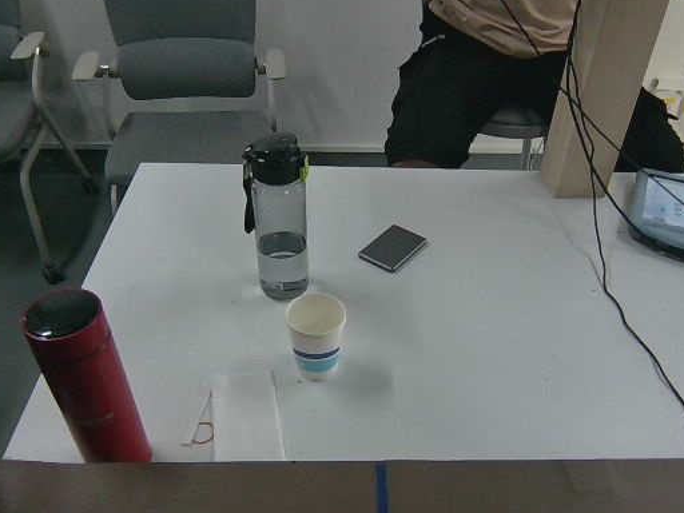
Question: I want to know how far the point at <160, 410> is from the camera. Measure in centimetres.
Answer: 73.0 centimetres.

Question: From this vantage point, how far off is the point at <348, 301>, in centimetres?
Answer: 87.9 centimetres.

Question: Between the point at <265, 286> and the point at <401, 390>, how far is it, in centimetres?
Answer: 24.8 centimetres.

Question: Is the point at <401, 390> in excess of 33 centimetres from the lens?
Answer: Yes.

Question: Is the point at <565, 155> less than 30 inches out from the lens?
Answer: No.

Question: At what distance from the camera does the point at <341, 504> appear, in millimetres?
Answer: 525 millimetres.

